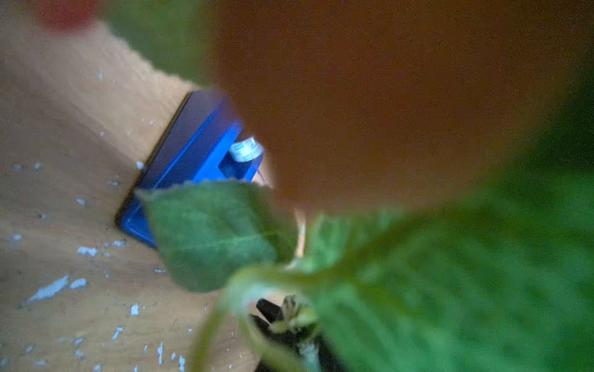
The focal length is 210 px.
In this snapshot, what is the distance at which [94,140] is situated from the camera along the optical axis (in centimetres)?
12.6

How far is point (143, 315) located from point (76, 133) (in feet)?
0.369

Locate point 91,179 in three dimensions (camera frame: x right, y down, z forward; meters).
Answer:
(-0.123, -0.004, 0.121)

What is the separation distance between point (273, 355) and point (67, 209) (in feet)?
0.423

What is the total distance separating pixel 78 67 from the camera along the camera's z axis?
0.123m

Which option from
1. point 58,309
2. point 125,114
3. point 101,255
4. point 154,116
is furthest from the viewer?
point 154,116

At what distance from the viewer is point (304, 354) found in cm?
6.4

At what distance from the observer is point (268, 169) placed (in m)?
0.073

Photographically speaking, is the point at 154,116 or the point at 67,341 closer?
the point at 67,341

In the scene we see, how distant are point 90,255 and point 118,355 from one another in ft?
0.190

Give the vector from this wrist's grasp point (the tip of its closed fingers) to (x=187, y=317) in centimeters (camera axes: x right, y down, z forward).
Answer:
(-9.6, 5.1, 7.8)

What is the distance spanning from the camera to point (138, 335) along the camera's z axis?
134 mm

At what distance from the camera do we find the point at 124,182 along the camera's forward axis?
139 mm

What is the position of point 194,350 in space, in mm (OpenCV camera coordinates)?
(-86, 121, 165)

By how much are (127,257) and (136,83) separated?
4.76 inches

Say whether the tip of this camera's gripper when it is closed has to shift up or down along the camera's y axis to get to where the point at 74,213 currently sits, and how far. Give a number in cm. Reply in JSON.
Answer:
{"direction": "up", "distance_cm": 3.8}

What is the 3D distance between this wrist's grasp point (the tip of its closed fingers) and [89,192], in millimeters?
133

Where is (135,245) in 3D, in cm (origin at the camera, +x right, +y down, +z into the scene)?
(-11.3, 3.7, 14.0)

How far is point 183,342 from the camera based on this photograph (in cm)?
16.6

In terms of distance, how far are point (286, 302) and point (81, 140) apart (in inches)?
5.62

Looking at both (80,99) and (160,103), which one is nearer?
(80,99)

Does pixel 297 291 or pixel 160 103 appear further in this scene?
pixel 160 103

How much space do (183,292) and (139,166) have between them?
10.1cm

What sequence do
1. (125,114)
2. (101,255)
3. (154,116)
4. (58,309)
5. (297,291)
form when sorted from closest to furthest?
1. (297,291)
2. (58,309)
3. (101,255)
4. (125,114)
5. (154,116)

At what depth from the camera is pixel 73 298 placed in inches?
4.16

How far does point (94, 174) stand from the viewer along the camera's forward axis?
123mm
